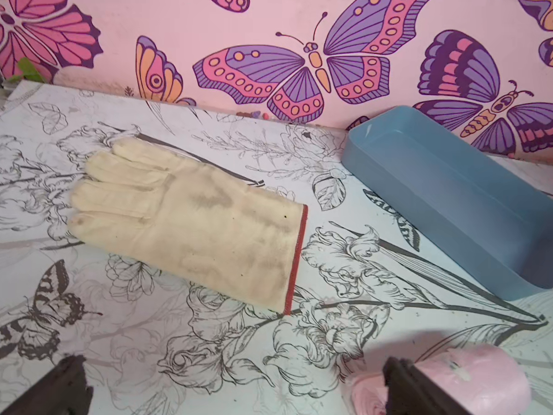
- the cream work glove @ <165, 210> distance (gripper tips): 23.5 centimeters
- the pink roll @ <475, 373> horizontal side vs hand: right
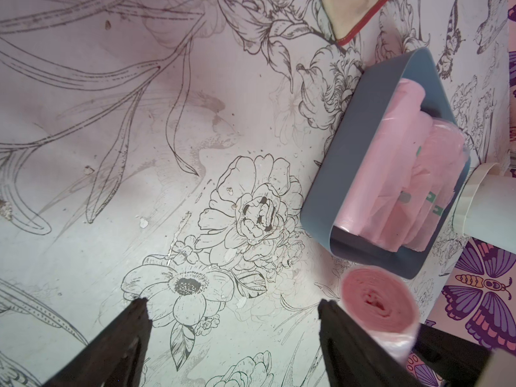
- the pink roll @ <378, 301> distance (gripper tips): 14.3 centimeters
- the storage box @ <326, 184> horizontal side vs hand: right
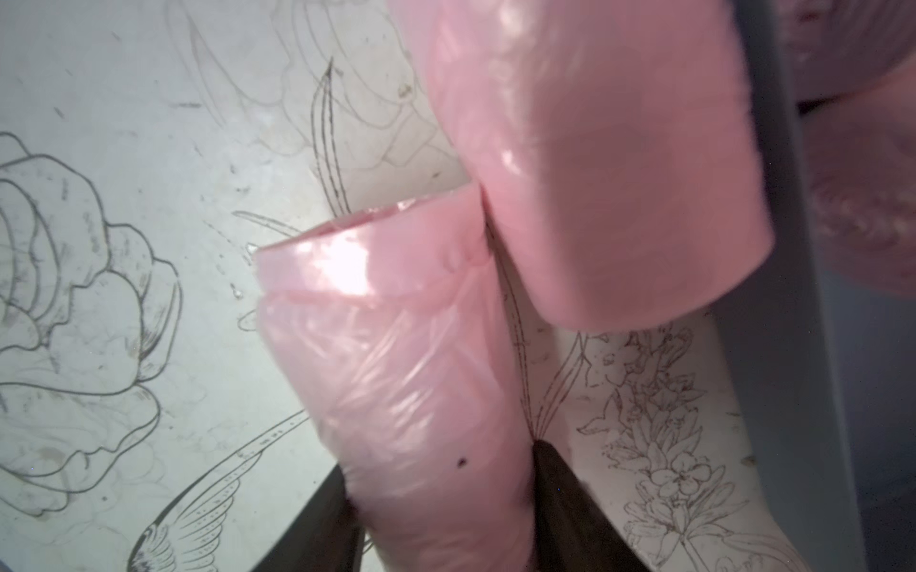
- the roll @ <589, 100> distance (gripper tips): 9.2 centimeters
